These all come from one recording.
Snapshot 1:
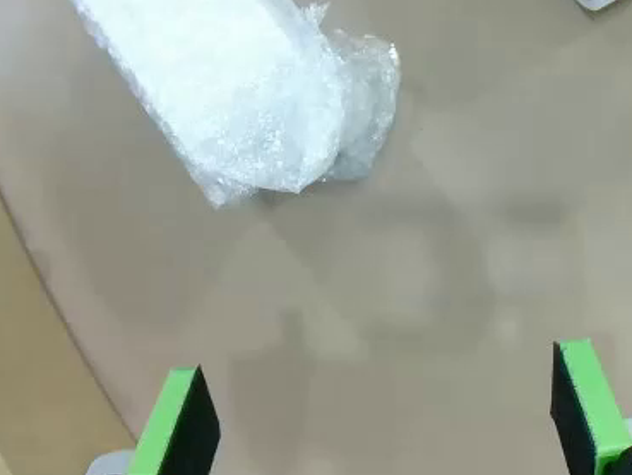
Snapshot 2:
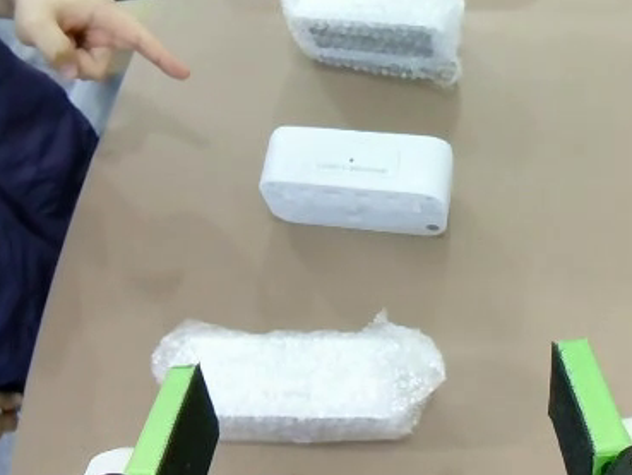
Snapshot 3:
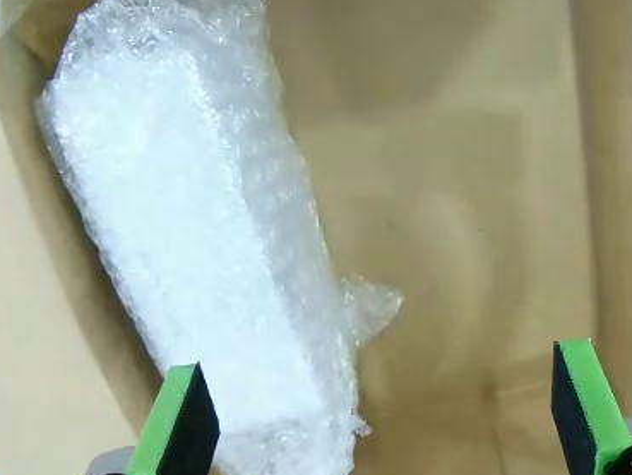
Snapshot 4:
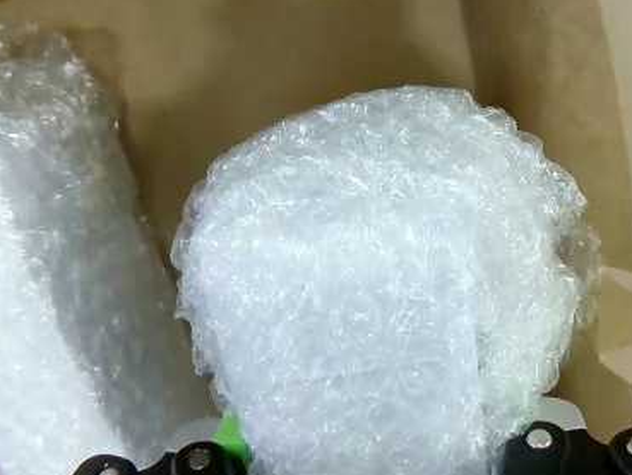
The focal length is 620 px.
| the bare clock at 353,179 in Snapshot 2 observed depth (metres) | 0.419 |
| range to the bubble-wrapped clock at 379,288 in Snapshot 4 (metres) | 0.101 |
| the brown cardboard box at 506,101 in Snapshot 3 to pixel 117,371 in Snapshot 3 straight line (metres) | 0.170 |
